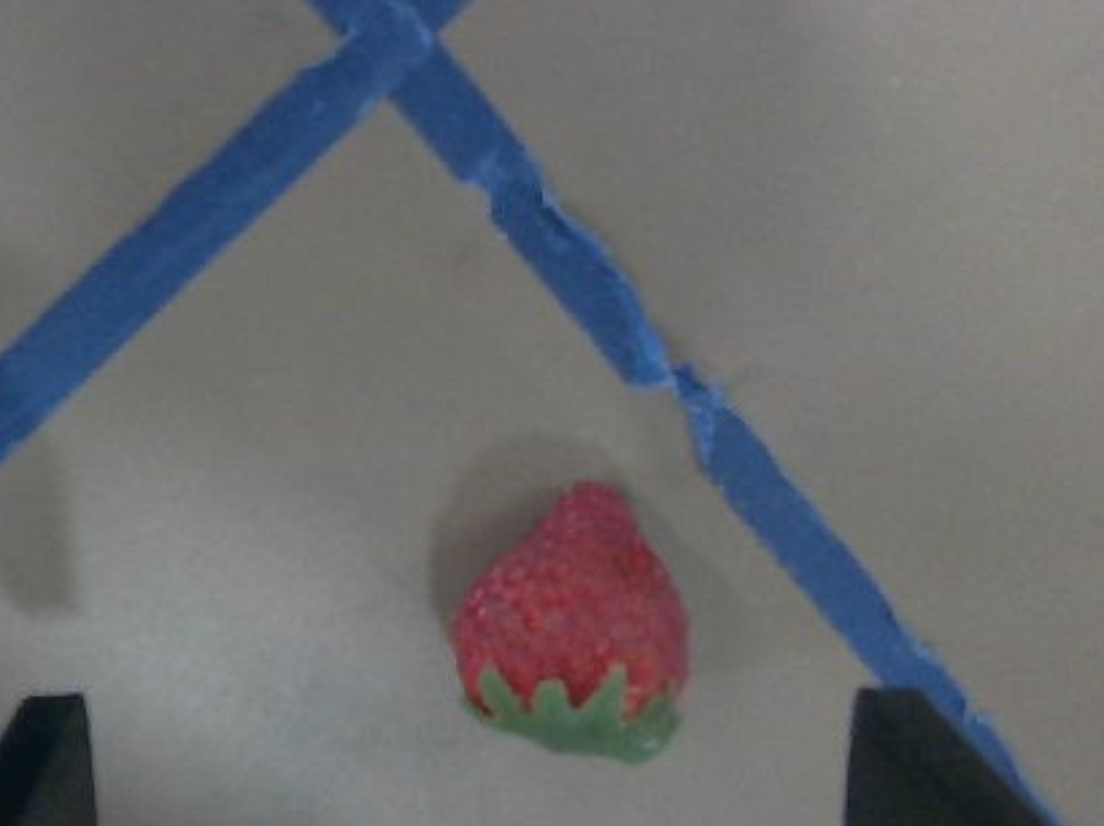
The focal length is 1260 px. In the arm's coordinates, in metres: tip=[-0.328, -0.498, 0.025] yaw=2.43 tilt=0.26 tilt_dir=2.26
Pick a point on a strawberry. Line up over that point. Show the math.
Strawberry: at (568, 635)
Where the gripper would land: (415, 642)
Error right in the picture ≈ 0.014 m
Error up in the picture ≈ 0.010 m
Picture right, in the arm's axes = (cos(yaw), sin(yaw)) = (cos(2.43), sin(2.43)) = (-0.757, 0.653)
Picture up, in the arm's axes = (-sin(yaw), cos(yaw)) = (-0.653, -0.757)
Move = error right · picture right + error up · picture up = 0.014 · (-0.757, 0.653) + 0.010 · (-0.653, -0.757) = (-0.017, 0.002) m
Goal = tip + move = (-0.328, -0.498) + (-0.017, 0.002) = (-0.345, -0.496) m
Length of the move = √((-0.017)² + 0.002²) = 0.017 m
Already lined up (within 0.02 m)? 0.017 < 0.02, so yes
